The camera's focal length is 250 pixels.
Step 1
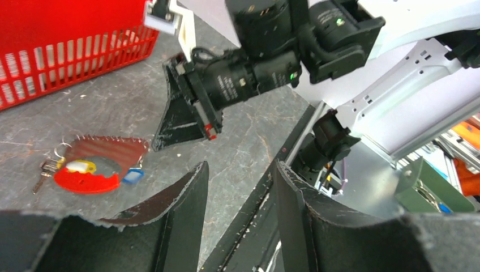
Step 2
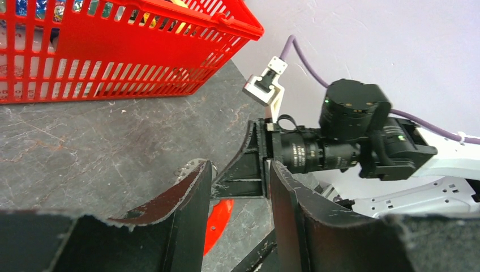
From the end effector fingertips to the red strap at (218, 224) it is 20.4 cm.
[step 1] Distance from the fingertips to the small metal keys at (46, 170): 34.1 cm.
